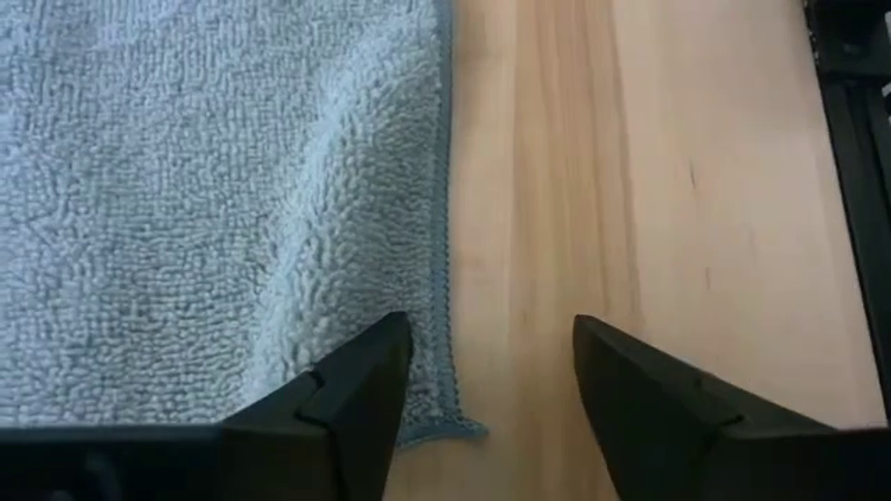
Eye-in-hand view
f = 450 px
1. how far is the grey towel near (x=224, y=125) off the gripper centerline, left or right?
left 6.6 centimeters
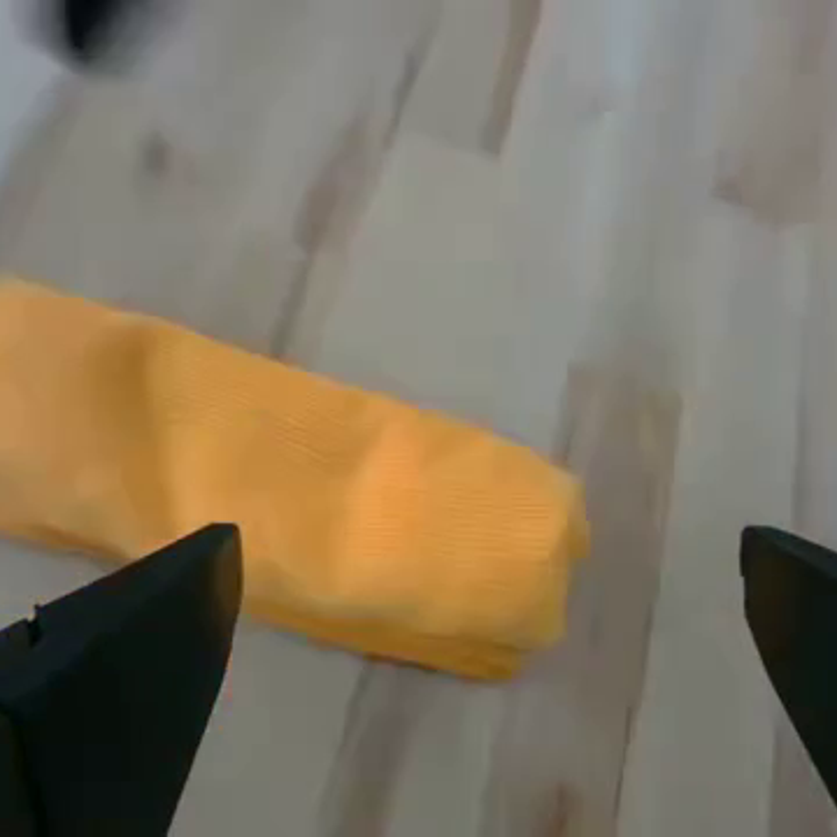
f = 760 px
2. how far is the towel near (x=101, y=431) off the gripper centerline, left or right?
left 9.9 centimeters
